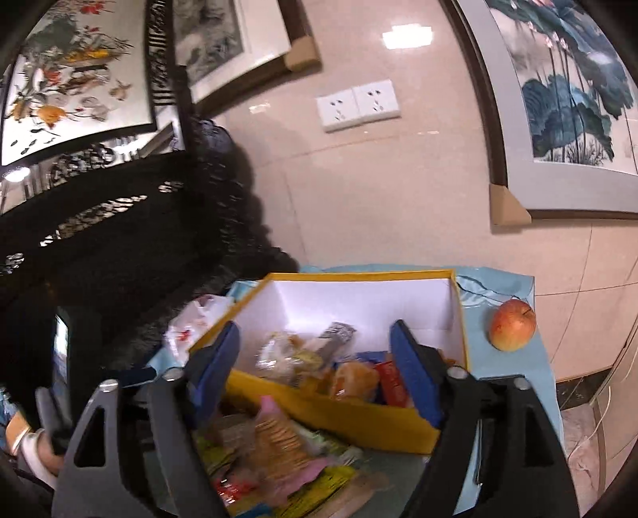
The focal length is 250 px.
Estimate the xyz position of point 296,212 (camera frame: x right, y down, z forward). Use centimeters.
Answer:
(-5.0, -12.2, 61.6)

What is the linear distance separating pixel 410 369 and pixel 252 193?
63.7 cm

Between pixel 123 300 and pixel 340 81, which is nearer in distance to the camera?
pixel 123 300

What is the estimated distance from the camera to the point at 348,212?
56.2 cm

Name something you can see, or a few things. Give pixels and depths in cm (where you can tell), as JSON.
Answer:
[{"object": "cracker pack", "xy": [275, 438], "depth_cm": 17.7}, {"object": "yellow box", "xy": [359, 414], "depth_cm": 17.5}, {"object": "blue cloth", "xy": [518, 359]}, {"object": "apple", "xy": [512, 325], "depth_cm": 25.0}]

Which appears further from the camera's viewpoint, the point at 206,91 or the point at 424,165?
the point at 206,91

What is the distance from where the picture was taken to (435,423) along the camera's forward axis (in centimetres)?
6.1

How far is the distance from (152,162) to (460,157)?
67.6 cm

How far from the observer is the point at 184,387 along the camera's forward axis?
0.066m

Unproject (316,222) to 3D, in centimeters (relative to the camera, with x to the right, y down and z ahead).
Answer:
(-0.1, -9.5, 60.7)

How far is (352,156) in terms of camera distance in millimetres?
499

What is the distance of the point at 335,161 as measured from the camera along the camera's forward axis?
1.703 ft

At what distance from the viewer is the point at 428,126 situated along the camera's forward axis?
407mm

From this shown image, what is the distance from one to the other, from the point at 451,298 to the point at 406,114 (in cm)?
36.7

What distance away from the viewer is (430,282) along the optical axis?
334mm

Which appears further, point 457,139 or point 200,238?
point 200,238

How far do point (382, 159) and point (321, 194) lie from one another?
0.170m

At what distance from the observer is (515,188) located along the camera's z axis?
0.349 meters
